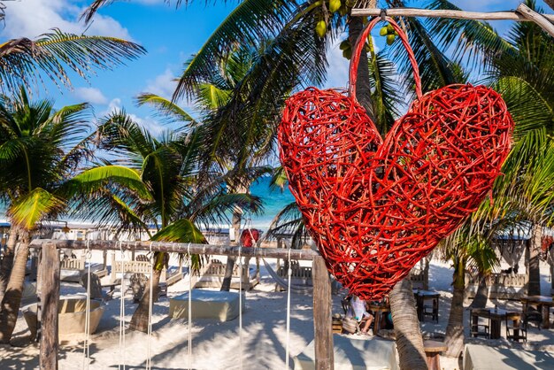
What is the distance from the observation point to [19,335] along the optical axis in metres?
10.3

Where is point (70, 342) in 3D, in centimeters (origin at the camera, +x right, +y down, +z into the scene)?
(-389, 296, 1024)

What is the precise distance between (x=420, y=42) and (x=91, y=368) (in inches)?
277

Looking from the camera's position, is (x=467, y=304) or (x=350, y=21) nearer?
(x=350, y=21)

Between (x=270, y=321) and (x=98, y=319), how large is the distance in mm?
3743

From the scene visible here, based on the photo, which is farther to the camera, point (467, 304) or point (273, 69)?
point (467, 304)

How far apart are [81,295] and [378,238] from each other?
11.9 m

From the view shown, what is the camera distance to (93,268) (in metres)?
20.1

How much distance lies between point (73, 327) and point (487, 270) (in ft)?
25.2

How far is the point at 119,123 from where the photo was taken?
9.95 metres

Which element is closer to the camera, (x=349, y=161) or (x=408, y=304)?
(x=349, y=161)

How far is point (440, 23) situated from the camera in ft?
21.6

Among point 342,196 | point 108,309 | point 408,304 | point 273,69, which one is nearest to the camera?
point 342,196

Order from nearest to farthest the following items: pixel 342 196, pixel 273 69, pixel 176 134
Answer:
pixel 342 196
pixel 273 69
pixel 176 134

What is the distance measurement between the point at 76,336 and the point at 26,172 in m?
4.01

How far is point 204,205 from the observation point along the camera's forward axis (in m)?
10.1

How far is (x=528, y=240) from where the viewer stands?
1495 cm

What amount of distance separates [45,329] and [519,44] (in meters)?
6.86

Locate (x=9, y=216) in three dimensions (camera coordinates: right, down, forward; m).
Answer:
(-3.49, 0.41, 7.09)

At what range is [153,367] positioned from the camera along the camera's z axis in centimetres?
896

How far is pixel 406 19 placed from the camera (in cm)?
636

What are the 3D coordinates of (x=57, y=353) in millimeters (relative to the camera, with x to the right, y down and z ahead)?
(-2322, 1780, 5746)

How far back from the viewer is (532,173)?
13.5 feet
